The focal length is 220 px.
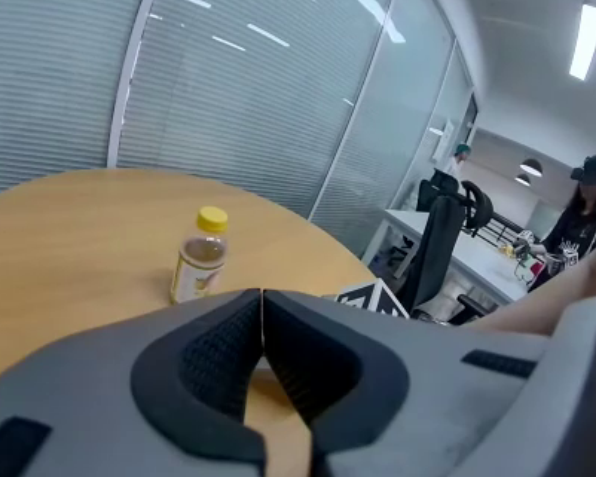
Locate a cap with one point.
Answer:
[595,167]

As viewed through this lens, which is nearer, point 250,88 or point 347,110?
point 250,88

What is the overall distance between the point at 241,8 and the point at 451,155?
11.723 feet

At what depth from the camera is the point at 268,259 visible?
0.547 m

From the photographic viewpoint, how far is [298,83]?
829mm

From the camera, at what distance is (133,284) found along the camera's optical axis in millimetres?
321

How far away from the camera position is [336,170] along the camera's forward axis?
1.325 metres

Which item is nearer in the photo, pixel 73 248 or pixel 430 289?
pixel 73 248

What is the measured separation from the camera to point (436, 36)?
118.4 cm

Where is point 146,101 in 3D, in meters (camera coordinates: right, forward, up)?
(-0.496, 0.538, 0.432)

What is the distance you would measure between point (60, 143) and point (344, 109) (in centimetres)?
128.2

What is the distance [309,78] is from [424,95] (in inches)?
48.54

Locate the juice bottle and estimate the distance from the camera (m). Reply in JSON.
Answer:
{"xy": [199, 254], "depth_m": 0.284}

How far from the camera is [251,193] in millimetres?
866

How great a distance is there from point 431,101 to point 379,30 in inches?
40.06

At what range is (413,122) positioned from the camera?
1.592m

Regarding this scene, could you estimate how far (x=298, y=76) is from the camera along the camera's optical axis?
0.804 meters

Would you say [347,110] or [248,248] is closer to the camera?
[248,248]

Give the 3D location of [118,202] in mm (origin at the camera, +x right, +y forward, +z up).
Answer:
(-453, 458, 70)

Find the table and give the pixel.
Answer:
[12,263]
